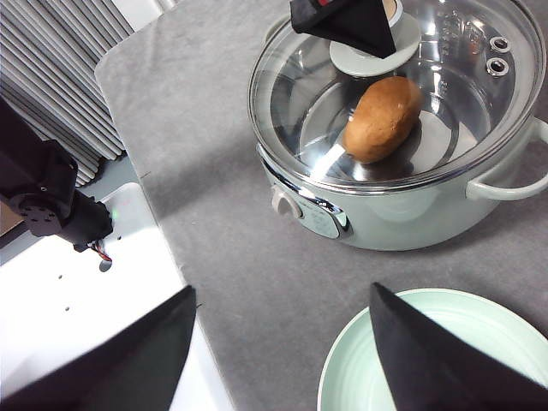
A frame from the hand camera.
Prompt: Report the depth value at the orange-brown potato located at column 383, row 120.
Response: Approximately 0.352m

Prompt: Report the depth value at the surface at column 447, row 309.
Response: Approximately 0.344m

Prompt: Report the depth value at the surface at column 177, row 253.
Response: Approximately 0.475m

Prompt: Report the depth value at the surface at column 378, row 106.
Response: Approximately 0.357m

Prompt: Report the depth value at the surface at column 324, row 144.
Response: Approximately 0.435m

